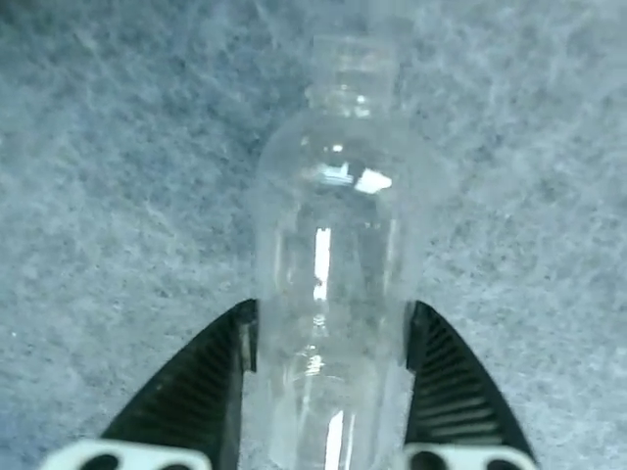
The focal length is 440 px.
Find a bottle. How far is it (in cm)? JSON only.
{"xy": [347, 180], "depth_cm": 11.4}
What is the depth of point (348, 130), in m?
0.11
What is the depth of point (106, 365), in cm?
15.9
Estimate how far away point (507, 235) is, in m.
0.12
